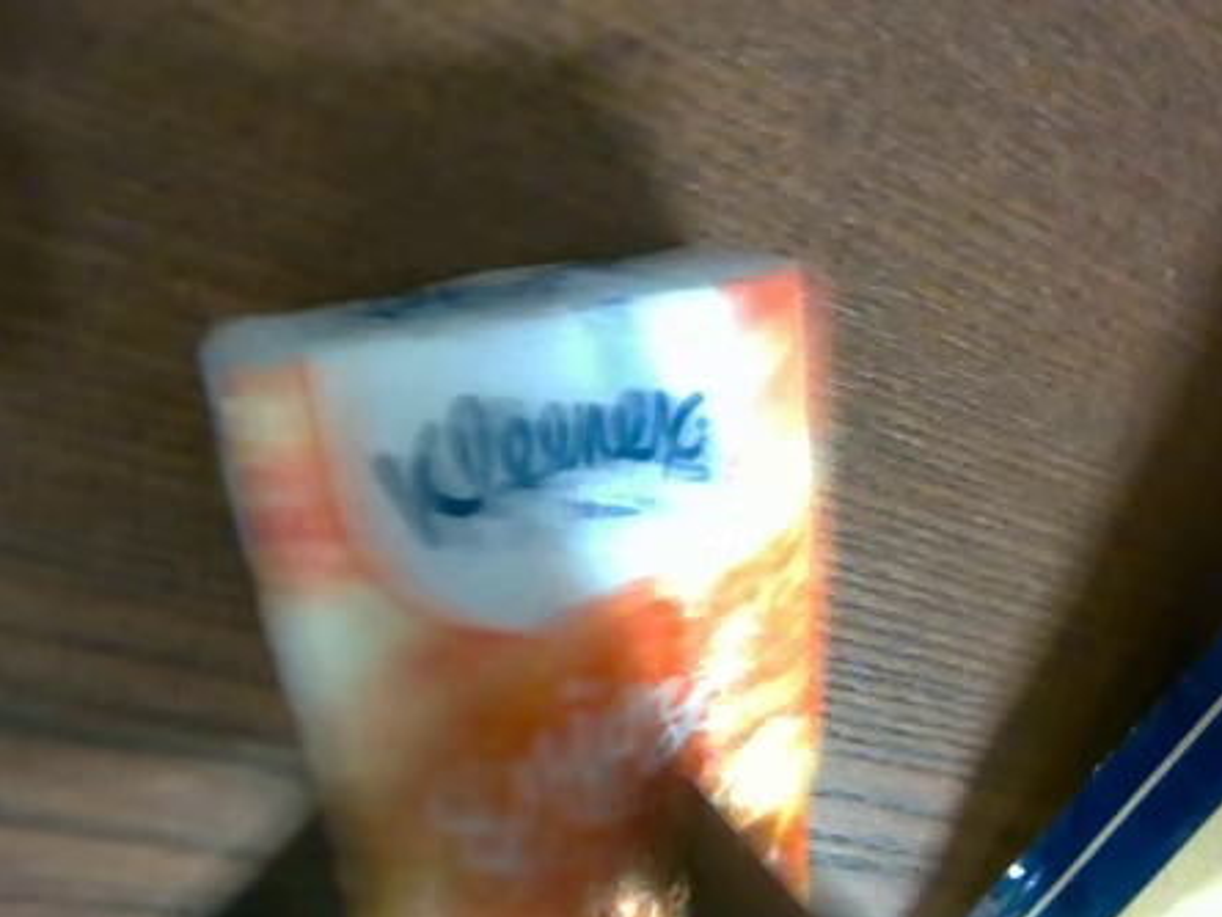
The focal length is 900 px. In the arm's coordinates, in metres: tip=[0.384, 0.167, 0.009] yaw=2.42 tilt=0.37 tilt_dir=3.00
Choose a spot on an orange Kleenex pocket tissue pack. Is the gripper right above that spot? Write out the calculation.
Orange Kleenex pocket tissue pack: at (540, 634)
Going straight down, the gripper lands at: (513, 820)
Offset right in the image ~ -0.002 m
Offset up in the image ~ 0.026 m
Image right, in the arm's axes = (cos(yaw), sin(yaw)) = (cos(2.42), sin(2.42)) = (-0.751, 0.661)
Image up, in the arm's axes = (-sin(yaw), cos(yaw)) = (-0.661, -0.751)
Move = offset right * image right + offset up * image up = -0.002 * (-0.751, 0.661) + 0.026 * (-0.661, -0.751) = (-0.016, -0.021) m
New position = tip + move = (0.384, 0.167) + (-0.016, -0.021) = (0.368, 0.146) m
Distance to move = sqrt((-0.016)**2 + (-0.021)**2) = 0.026 m
Lined up (within 0.02 m)? 0.026 >= 0.02, so no
